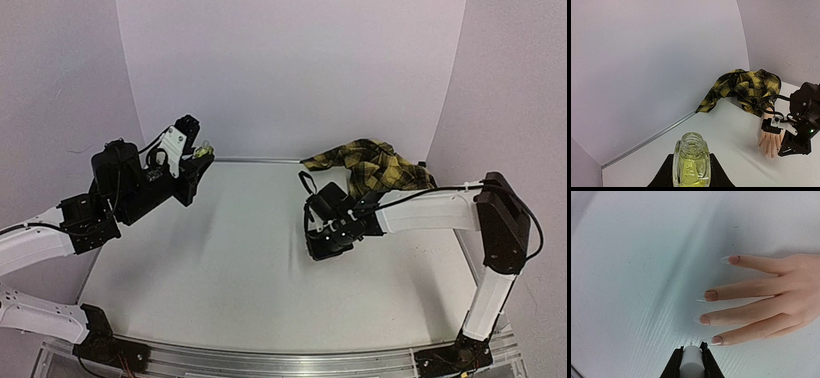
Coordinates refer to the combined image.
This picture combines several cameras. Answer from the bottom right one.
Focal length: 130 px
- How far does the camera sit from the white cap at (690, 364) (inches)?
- 2.7 inches
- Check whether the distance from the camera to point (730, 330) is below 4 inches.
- no
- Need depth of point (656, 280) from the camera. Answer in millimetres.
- 156 millimetres
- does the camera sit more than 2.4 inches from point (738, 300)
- yes
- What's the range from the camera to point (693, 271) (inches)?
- 5.9 inches
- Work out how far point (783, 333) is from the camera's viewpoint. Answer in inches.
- 4.6 inches
